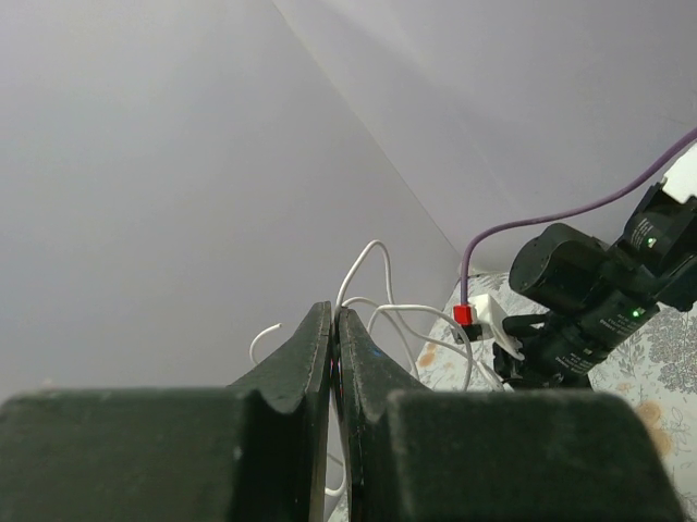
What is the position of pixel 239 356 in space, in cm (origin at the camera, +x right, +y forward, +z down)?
(-17.1, 72.2, 15.4)

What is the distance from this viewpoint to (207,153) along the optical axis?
74.7 cm

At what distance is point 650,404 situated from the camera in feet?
1.784

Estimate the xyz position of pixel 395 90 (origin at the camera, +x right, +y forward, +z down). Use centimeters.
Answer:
(11.4, 86.9, -35.6)

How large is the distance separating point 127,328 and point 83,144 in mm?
284

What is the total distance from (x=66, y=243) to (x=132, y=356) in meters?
0.186

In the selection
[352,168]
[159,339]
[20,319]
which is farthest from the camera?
[352,168]

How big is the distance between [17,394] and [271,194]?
1.619 ft

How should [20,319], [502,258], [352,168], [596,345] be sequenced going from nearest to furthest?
[596,345]
[20,319]
[352,168]
[502,258]

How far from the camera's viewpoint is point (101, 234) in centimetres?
62.6

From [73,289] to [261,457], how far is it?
670mm

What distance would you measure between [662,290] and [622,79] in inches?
17.65

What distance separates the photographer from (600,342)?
381 millimetres

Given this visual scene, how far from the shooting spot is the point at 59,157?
609mm

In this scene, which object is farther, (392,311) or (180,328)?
(392,311)

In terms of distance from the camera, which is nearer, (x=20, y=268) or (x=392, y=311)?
(x=20, y=268)

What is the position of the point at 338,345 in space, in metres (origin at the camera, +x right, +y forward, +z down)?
(0.000, 0.107, 0.020)

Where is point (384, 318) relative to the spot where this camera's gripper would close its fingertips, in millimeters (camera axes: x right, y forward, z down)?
(99, 780, 97)

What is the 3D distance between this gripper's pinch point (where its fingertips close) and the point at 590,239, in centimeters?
31.3

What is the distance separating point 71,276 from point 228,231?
0.249m

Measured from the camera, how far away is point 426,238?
1.053 m

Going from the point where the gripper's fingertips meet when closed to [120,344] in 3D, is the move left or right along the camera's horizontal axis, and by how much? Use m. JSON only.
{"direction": "left", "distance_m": 0.319}

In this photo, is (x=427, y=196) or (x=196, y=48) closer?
(x=196, y=48)

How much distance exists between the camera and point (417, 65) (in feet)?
2.624

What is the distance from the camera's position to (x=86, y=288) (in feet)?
1.982

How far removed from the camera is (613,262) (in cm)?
35.2

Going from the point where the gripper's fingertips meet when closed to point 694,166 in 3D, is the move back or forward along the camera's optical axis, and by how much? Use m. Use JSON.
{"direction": "forward", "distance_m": 0.175}
